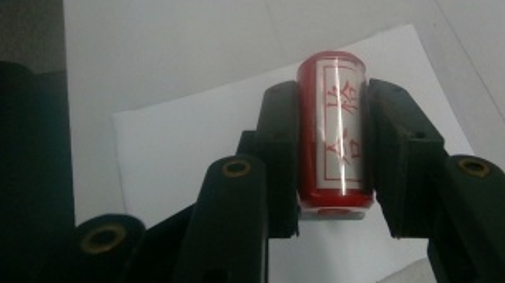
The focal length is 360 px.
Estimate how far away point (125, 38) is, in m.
0.188
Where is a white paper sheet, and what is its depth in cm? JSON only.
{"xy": [176, 136], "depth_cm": 16.5}
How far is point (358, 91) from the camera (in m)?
0.095
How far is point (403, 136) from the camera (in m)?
0.074
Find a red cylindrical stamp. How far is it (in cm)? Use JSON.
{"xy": [333, 186], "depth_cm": 8.4}
